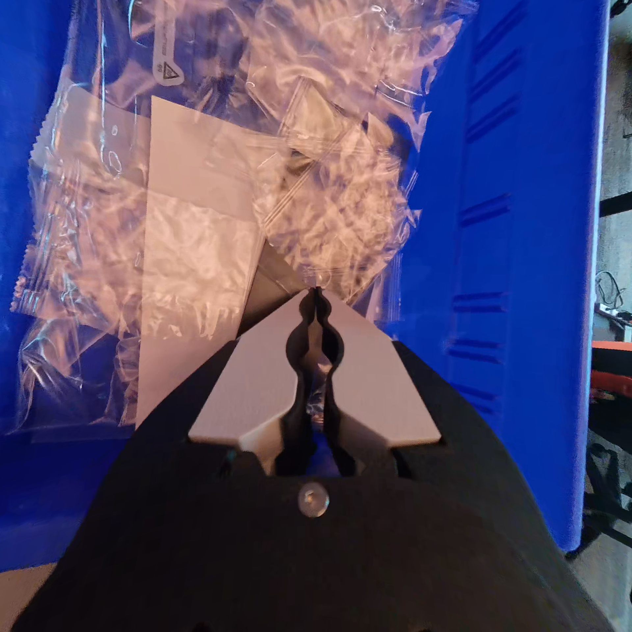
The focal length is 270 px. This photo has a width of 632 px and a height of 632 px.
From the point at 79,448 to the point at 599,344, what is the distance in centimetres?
171.7

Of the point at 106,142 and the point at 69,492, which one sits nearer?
the point at 69,492

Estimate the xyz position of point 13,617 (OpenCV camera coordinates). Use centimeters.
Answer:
(-13.5, 13.4, 11.8)

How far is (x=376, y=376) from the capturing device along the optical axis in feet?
0.27

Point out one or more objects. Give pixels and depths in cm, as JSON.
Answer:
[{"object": "blue bin", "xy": [533, 239], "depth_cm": 11.2}]

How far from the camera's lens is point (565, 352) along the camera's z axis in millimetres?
98

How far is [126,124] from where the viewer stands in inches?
4.86

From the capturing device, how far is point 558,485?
0.10 m

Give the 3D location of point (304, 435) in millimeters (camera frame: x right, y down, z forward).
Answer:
(-6, 67, 149)

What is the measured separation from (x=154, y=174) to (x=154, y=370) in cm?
9.3

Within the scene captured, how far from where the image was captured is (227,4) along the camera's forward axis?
13.5cm

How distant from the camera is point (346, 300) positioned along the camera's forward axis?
16.4cm

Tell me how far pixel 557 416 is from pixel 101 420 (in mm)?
189

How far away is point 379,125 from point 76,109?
0.15 metres

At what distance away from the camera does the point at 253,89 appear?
137 millimetres

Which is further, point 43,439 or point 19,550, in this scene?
point 43,439

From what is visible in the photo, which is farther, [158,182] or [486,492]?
[158,182]

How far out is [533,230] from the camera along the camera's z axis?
11.2cm
